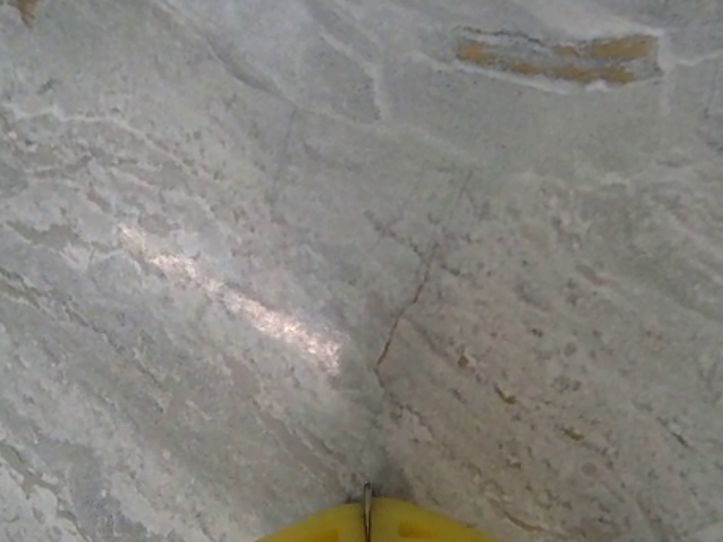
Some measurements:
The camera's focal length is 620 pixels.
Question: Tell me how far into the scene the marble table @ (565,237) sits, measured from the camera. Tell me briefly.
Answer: About 8.2 cm.

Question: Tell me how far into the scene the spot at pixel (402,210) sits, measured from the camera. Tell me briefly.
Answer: About 8.7 cm.

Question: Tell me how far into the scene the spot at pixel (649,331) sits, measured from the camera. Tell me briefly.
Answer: About 8.2 cm.

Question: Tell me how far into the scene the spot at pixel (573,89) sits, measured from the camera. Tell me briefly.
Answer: About 7.8 cm.

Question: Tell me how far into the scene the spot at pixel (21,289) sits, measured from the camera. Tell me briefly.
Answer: About 10.6 cm.

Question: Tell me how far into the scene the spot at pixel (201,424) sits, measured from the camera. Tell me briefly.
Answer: About 10.3 cm.

